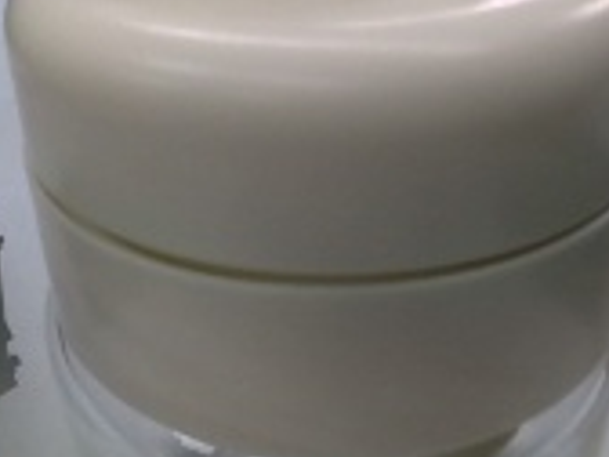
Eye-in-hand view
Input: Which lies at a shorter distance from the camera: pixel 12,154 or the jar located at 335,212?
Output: jar located at 335,212
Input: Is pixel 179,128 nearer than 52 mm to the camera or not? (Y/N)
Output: N
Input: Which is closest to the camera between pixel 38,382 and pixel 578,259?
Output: pixel 578,259
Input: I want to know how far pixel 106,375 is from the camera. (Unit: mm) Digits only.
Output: 93
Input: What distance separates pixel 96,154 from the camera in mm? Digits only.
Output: 76
